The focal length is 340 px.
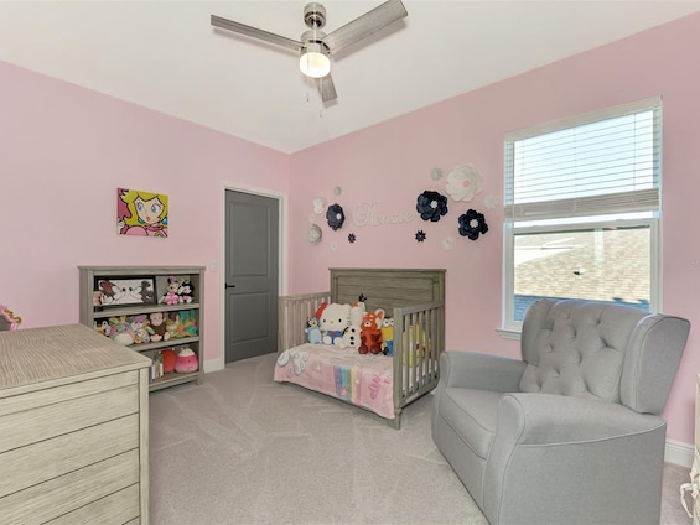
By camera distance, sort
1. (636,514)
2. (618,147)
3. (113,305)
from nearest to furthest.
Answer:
(636,514) < (618,147) < (113,305)

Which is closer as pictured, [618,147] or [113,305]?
[618,147]

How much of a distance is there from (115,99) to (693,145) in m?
4.24

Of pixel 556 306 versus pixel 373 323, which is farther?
pixel 373 323

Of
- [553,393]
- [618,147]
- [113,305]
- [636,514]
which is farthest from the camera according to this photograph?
[113,305]

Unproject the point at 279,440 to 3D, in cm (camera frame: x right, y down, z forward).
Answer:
(-47, 117, 224)

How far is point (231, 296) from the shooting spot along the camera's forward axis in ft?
12.9

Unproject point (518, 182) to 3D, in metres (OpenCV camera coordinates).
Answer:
(1.33, -0.63, 2.76)

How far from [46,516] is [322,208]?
347cm

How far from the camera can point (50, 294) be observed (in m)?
2.62

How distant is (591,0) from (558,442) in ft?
7.71

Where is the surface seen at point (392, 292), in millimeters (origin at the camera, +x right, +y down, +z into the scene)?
(410, 299, 3416)

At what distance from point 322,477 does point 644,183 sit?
266 cm

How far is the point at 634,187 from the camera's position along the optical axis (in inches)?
90.0

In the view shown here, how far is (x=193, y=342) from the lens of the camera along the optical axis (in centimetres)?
333

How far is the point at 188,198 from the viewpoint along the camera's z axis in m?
3.47

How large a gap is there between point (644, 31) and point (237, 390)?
399 centimetres

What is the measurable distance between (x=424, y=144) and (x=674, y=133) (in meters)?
1.70

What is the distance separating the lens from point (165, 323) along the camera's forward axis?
127 inches

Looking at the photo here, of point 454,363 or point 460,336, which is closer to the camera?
point 454,363

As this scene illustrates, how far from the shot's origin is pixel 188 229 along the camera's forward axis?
3.48 meters

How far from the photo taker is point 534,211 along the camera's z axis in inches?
105

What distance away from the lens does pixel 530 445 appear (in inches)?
54.9
